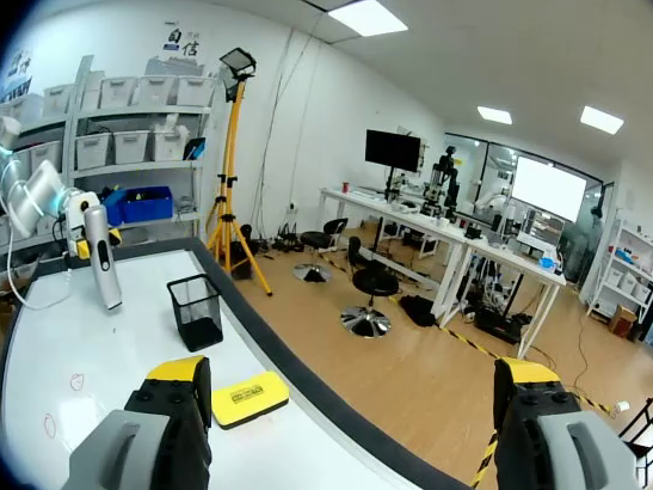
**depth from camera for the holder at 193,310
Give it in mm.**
338mm

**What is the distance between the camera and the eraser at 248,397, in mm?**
273mm

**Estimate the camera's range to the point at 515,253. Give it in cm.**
146.0cm

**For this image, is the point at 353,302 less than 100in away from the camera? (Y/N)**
Y

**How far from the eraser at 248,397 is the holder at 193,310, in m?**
0.154m

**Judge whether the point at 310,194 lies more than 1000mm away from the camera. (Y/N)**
Y

